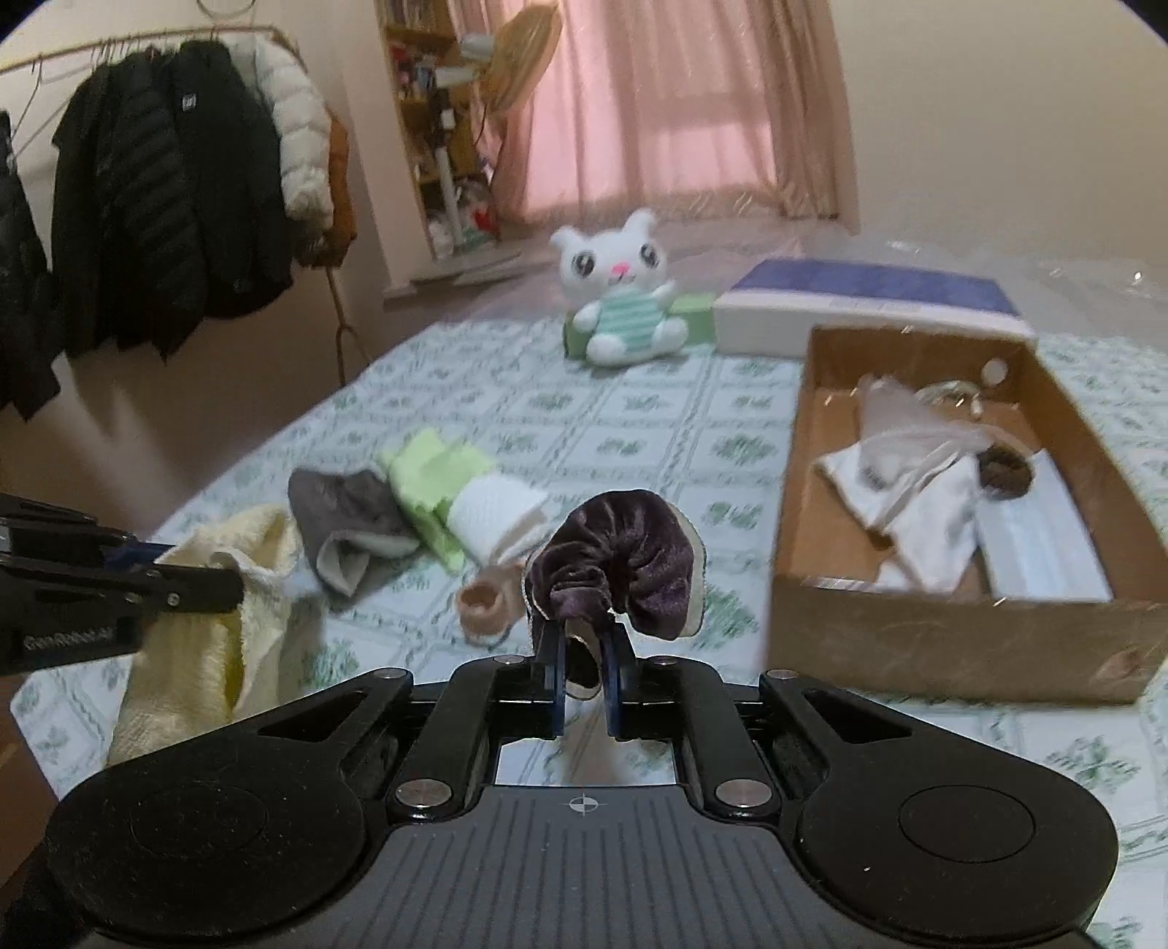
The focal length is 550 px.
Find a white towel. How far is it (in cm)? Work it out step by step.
Location: (496, 518)
Endpoints: (463, 547), (534, 487)
Size in the image = √((534 − 463)² + (547 − 487)²) = 93 px
Physical size ≈ 6.0 cm
Distance from the camera = focal length × physical size / size in the image = 550 × 6.0 / 93 = 35.5 cm
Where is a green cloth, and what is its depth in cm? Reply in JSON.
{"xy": [428, 472], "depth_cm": 39.4}
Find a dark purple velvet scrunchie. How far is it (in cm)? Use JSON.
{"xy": [622, 552], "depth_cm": 15.0}
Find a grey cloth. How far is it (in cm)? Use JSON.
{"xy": [350, 518], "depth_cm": 33.5}
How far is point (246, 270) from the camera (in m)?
0.826
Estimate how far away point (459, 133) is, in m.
1.774
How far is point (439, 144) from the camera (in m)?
1.465
